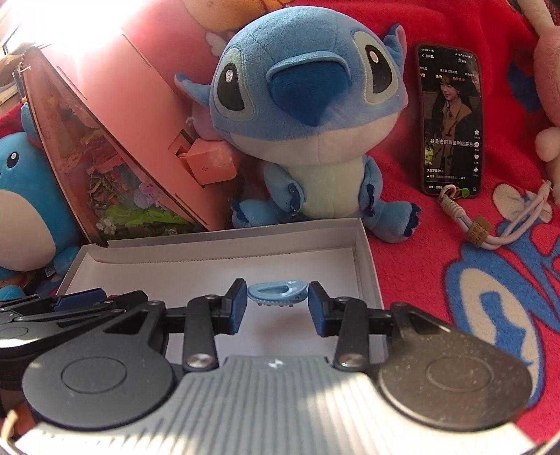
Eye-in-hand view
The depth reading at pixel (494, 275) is 158 mm.
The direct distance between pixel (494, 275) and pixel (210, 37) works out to 338 mm.
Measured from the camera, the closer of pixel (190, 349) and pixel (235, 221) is pixel (190, 349).
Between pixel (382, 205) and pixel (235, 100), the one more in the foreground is pixel (235, 100).
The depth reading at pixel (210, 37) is 204 mm.
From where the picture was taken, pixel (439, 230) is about 207 mm away.
